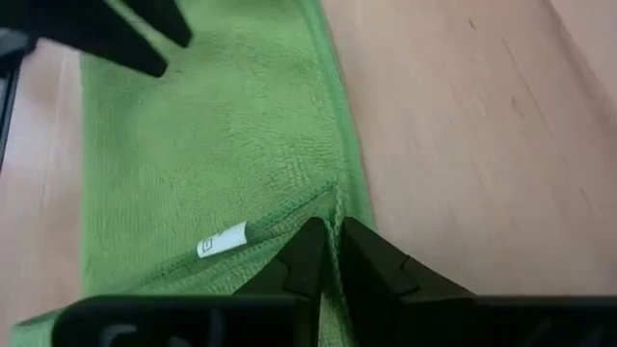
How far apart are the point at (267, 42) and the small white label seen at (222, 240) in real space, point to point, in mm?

94 mm

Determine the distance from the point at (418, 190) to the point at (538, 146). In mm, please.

39 mm

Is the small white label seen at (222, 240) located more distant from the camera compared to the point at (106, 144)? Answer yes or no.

no

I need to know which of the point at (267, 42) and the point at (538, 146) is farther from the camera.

the point at (267, 42)

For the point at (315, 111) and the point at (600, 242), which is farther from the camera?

the point at (315, 111)

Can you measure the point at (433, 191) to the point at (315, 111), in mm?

56 mm

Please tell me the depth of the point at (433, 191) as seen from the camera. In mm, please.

106 mm

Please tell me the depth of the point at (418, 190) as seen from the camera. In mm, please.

108 mm

